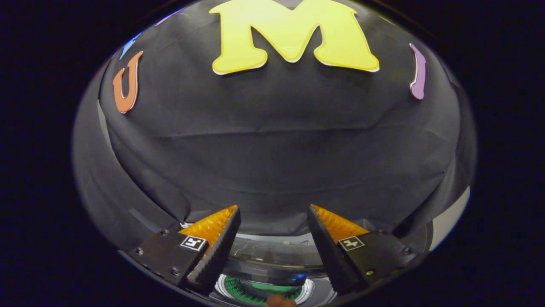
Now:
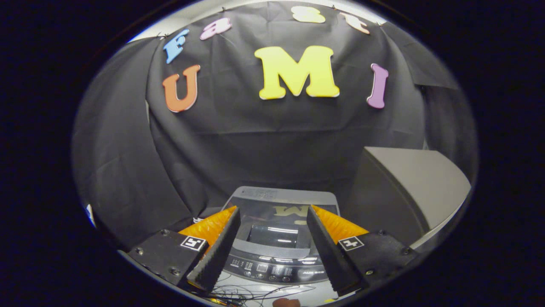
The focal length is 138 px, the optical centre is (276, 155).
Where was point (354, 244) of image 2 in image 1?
on the gripper
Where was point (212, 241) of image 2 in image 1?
on the gripper
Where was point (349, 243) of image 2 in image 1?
on the gripper
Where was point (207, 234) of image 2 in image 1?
on the gripper
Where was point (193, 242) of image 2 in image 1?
on the gripper
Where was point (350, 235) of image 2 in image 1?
on the gripper
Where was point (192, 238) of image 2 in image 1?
on the gripper
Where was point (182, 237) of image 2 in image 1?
on the gripper
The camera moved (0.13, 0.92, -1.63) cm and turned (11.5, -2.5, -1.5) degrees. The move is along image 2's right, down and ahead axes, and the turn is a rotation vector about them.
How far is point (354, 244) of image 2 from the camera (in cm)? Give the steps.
In image 1: it moves with the camera, so can't triangulate
Depth by eye ≈ 5.9 cm
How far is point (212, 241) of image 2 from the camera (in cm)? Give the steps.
In image 1: it moves with the camera, so can't triangulate
Depth by eye ≈ 7.1 cm
